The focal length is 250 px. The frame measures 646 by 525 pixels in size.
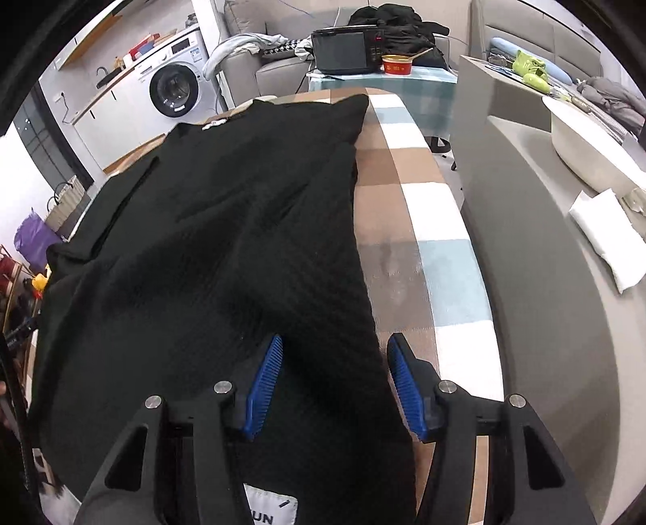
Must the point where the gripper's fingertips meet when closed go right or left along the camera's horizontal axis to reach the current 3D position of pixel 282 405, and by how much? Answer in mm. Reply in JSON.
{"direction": "left", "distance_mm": 32}

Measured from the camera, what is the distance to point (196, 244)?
0.19m

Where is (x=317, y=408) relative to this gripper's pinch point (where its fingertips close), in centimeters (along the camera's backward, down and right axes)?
(-0.2, 4.0, -1.1)

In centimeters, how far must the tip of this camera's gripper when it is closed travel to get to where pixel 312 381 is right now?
2.8

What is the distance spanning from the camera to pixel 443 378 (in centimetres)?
13.4

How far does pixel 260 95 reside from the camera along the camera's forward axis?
4.295ft

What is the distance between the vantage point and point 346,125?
25.9 cm

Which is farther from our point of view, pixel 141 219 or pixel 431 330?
pixel 141 219

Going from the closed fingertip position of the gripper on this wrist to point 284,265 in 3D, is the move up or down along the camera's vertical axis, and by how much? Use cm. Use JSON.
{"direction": "up", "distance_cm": 4.5}

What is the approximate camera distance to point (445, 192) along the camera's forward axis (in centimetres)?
21.0

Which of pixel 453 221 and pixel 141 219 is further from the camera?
pixel 141 219

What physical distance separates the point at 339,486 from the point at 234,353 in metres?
0.11

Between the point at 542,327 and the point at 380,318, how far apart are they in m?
0.14

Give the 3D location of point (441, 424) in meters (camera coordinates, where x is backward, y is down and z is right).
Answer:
(-0.063, 0.046, 0.034)

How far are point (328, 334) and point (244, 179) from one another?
189 mm

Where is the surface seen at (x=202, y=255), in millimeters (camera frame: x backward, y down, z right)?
(-189, -19, -112)

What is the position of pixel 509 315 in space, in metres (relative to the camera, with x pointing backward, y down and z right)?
(-0.206, 0.039, 0.179)

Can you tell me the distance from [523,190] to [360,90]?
0.39m

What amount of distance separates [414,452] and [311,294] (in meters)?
0.12

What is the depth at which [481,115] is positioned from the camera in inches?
18.39

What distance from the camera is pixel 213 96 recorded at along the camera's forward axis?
4.651 feet

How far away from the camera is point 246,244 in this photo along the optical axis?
0.18 meters

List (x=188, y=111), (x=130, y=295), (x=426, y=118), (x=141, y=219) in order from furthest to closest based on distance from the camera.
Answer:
1. (x=188, y=111)
2. (x=426, y=118)
3. (x=141, y=219)
4. (x=130, y=295)

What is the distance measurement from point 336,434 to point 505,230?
23.9 cm

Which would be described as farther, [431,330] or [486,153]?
[486,153]

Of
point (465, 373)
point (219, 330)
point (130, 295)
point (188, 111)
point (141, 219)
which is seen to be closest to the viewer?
point (465, 373)

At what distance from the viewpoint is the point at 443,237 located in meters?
0.18
